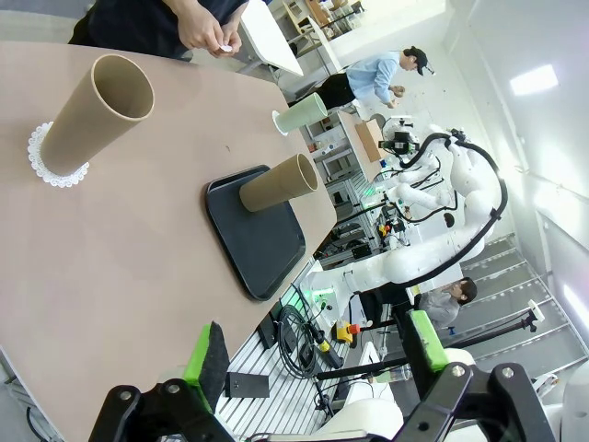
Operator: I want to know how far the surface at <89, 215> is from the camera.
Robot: 38.3 cm.
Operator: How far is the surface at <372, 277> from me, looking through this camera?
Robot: 112.2 cm.
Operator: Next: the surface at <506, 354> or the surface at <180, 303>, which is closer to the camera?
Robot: The surface at <180, 303>.
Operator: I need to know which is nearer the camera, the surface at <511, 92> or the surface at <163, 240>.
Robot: The surface at <163, 240>.
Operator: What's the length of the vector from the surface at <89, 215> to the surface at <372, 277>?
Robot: 93.6 cm.
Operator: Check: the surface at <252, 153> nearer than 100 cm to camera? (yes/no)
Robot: Yes.
